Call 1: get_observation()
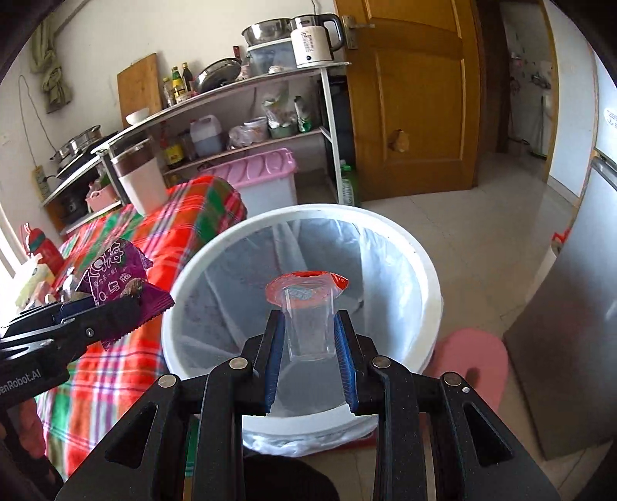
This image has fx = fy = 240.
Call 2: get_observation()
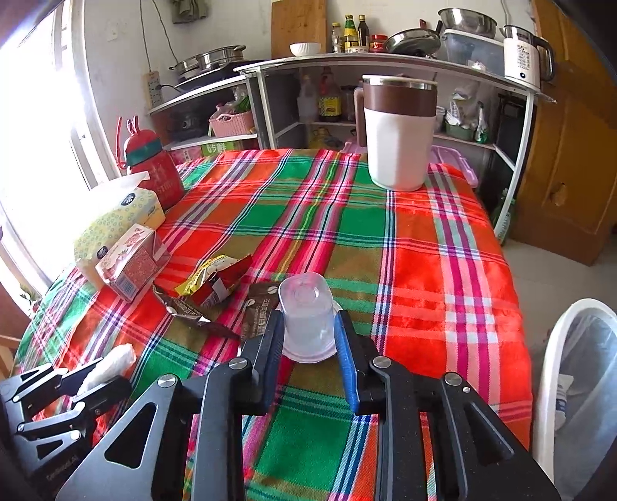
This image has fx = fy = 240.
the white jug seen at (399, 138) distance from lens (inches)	8.4
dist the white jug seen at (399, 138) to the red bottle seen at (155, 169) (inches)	12.4
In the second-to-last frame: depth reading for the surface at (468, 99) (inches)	32.1
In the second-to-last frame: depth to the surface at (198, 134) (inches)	39.9
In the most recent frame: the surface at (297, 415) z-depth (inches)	4.4
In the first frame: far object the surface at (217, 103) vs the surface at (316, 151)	surface at (316, 151)
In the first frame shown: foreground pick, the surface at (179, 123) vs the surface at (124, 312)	surface at (124, 312)
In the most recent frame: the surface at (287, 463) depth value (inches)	3.6
